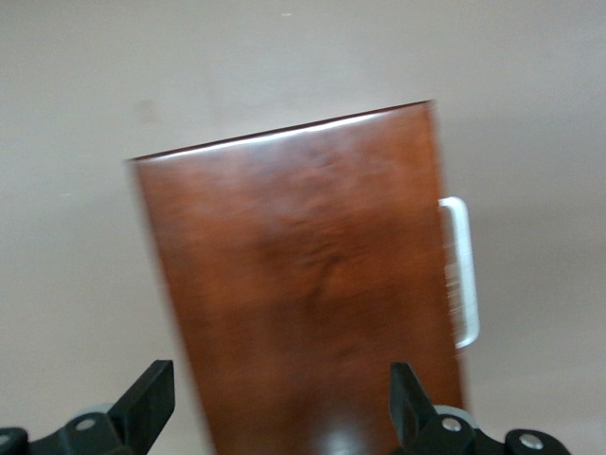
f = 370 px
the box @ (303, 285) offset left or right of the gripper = Right by 0.8 centimeters.
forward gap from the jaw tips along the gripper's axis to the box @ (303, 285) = 16.1 centimeters.
